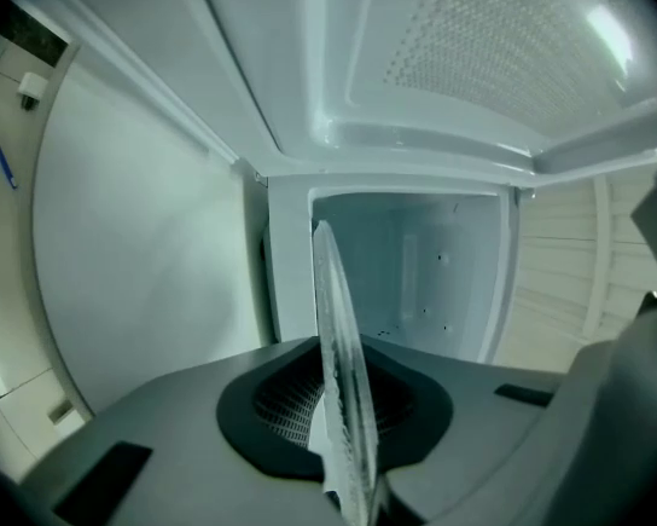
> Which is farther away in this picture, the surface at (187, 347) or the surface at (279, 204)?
The surface at (279, 204)
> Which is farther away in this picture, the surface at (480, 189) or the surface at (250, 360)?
The surface at (480, 189)
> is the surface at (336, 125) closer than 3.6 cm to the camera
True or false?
False
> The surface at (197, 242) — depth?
7.5 cm
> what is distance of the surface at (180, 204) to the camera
6.2 cm
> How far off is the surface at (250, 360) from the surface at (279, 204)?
8.8 cm
